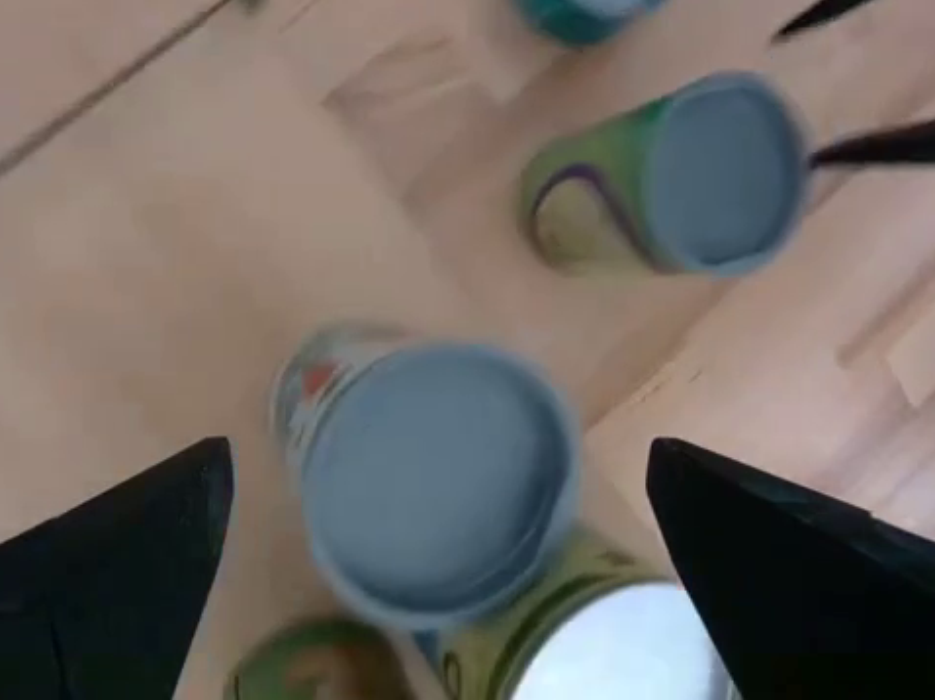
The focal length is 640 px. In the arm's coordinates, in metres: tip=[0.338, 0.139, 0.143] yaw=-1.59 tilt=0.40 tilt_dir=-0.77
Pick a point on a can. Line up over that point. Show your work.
Can: pixel (327, 659)
Spot straight below the gripper: (402, 428)
Gap right in the picture ≈ -0.006 m
Gap up in the picture ≈ -0.083 m
Picture right, in the arm's axes = (cos(yaw), sin(yaw)) = (cos(-1.59), sin(-1.59)) = (-0.019, -1.000)
Picture up, in the arm's axes = (-sin(yaw), cos(yaw)) = (1.000, -0.019)
Move = gap right * picture right + gap up * picture up = -0.006 * (-0.019, -1.000) + (-0.083) * (1.000, -0.019) = (-0.083, 0.008) m
New position = tip + move = (0.338, 0.139) + (-0.083, 0.008) = (0.255, 0.147) m
Distance to move = sqrt((-0.083)^2 + 0.008^2) = 0.083 m
Lined up before the move (within 0.02 m)? 0.083 >= 0.02, so no
